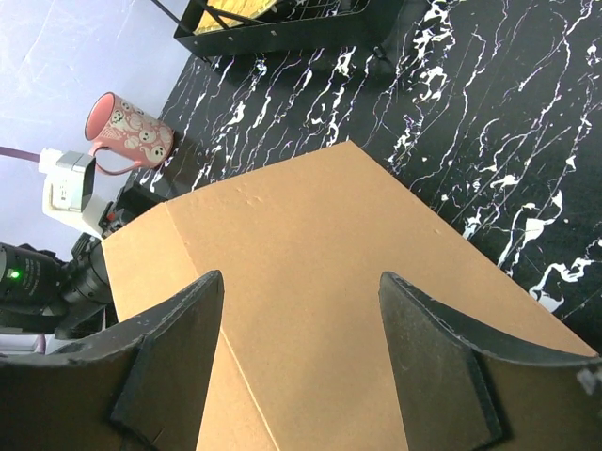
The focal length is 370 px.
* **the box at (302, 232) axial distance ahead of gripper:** 9 centimeters
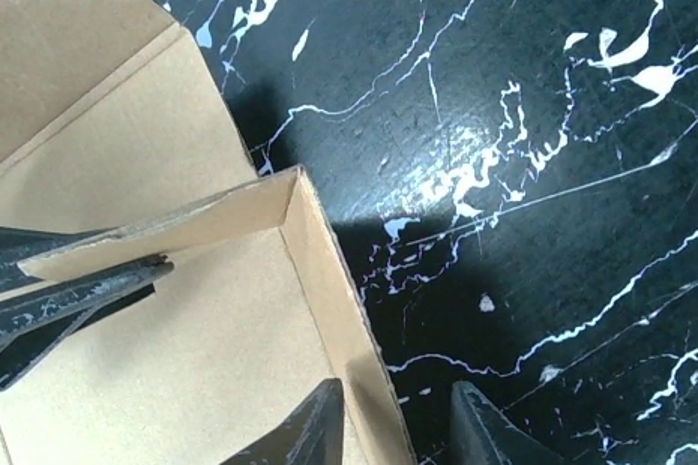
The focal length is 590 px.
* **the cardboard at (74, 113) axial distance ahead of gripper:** 11 centimeters
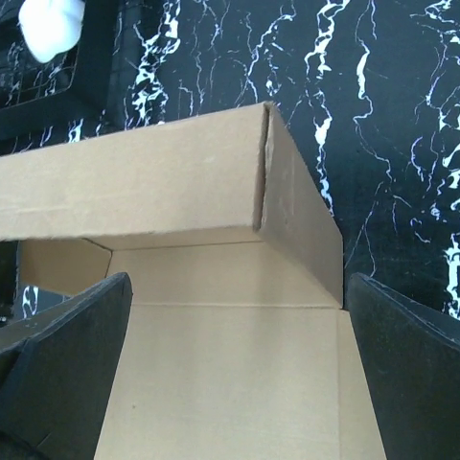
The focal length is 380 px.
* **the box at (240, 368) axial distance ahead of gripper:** 4 centimeters
